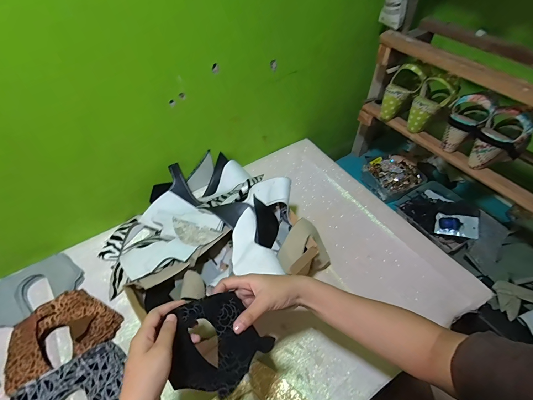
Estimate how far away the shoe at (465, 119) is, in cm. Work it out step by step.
Edges: (441, 148), (491, 98)
True size across the view ~ 16.0 cm
Size in the image = sqrt((491 - 441)**2 + (148 - 98)**2) = 71 px
Focal length ~ 280 px
Distance from the camera = focal length * true size / size in the image = 280 * 16.0 / 71 = 63.1 cm
